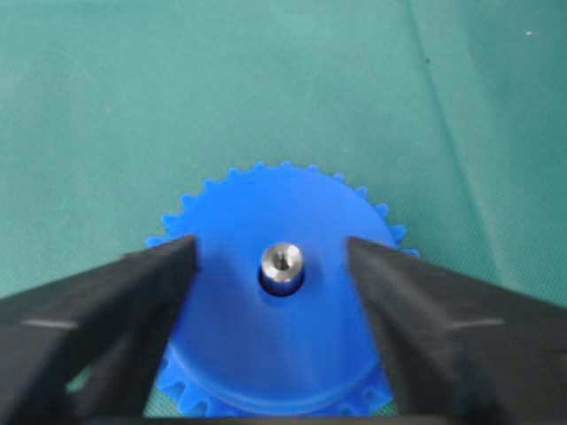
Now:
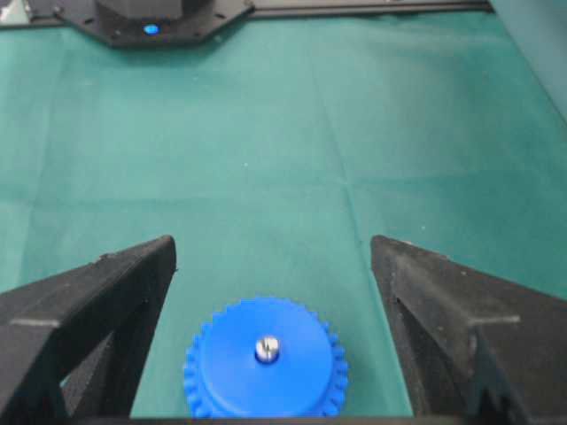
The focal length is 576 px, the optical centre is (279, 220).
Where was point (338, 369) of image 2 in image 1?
hidden
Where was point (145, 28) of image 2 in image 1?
out of view
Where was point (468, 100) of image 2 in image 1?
out of view
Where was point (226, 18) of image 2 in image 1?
out of view
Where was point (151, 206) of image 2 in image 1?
[58, 35]
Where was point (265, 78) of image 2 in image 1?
out of view
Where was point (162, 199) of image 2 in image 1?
[77, 21]
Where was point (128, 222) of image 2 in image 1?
[17, 65]
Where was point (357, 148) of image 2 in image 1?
out of view
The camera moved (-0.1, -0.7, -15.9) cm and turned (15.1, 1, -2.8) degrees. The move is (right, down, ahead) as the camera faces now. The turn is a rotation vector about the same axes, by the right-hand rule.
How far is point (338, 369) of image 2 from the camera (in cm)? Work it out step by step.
In image 1: hidden, so can't triangulate
Depth by eye ~ 29.3 cm
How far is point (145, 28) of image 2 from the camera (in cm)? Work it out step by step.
In image 1: out of view, so can't triangulate
Depth by eye ~ 49.5 cm
